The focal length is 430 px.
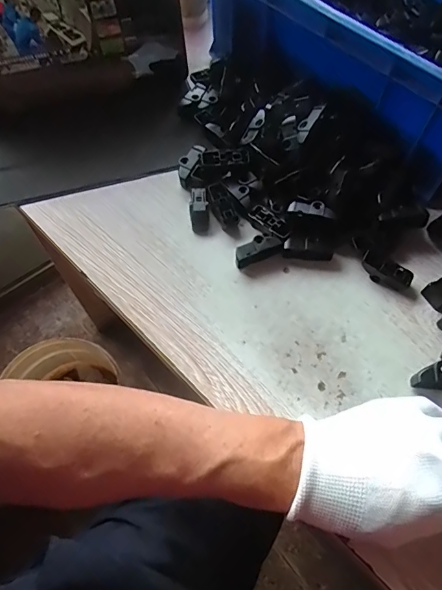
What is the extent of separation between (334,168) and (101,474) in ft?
1.060

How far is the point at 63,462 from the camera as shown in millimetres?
275

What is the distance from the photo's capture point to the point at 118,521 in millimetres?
472

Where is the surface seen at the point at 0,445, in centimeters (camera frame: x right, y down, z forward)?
(-13.8, 9.4, 26.7)

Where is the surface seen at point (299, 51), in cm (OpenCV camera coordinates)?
(8.2, -25.5, 44.9)

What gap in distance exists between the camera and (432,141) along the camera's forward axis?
38.4 cm

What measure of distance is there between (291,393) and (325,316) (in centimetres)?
7.7

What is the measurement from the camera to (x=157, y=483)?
28.7cm

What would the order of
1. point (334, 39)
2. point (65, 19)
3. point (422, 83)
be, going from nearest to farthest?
point (422, 83) < point (334, 39) < point (65, 19)

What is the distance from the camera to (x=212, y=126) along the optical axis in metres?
0.467

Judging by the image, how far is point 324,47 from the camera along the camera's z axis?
44.1 cm

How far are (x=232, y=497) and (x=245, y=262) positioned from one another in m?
0.203

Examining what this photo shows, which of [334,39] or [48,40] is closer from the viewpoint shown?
[334,39]

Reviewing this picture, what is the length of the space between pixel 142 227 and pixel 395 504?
0.316 metres

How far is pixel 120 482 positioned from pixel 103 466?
0.053 ft

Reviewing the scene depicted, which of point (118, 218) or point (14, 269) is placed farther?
point (14, 269)

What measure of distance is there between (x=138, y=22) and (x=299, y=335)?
367 millimetres

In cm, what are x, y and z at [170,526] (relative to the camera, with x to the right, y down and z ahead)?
(-5.4, 25.1, 46.4)

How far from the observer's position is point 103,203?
0.443m

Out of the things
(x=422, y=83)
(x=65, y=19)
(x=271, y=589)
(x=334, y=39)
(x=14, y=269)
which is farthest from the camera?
(x=14, y=269)

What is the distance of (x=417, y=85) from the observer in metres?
0.355

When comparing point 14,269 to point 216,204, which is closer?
point 216,204

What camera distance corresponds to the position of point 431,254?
413 millimetres
